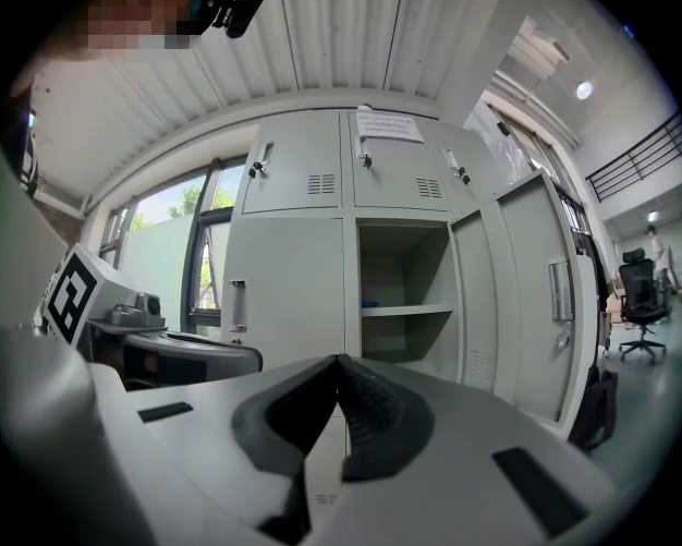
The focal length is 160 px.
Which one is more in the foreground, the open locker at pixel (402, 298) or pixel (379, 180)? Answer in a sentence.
That's pixel (379, 180).
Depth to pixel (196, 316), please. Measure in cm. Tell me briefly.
Depth: 101 cm.
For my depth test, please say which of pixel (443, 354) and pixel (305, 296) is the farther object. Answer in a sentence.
I think pixel (443, 354).
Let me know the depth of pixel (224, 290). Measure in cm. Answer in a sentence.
It's 31 cm away.
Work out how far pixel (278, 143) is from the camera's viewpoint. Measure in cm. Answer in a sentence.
The camera is 42 cm from pixel (278, 143).
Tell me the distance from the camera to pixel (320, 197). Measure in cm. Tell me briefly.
Roughly 38 cm from the viewpoint.
